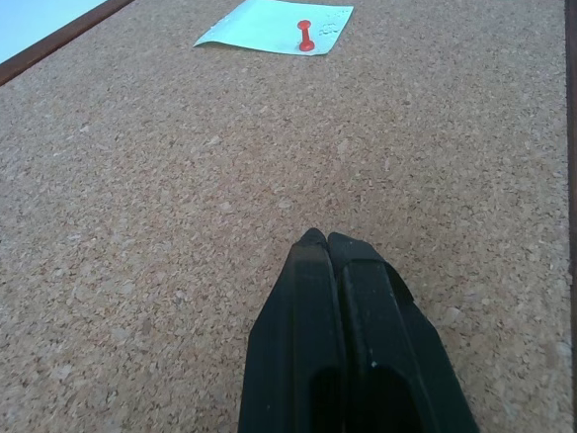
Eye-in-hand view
Estimate how far from the lens point 515,237 is. Answer in millimeters. Just the number.
105
distance from camera to the red pushpin seen at 306,41? Answer in millimeters. Just the number.
192
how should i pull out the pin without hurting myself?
grip it by its plastic head and pull straight out, keeping clear of the sharp point.
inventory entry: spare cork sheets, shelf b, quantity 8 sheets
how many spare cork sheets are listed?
8 sheets
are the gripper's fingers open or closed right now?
they look closed, with the tips right next to each other.
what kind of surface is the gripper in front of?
it's a brown, speckled cork board.
how far the red pushpin seen at 306,41 from point 515,237
Answer in millimeters. Just the number.
138
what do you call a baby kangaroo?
a joey
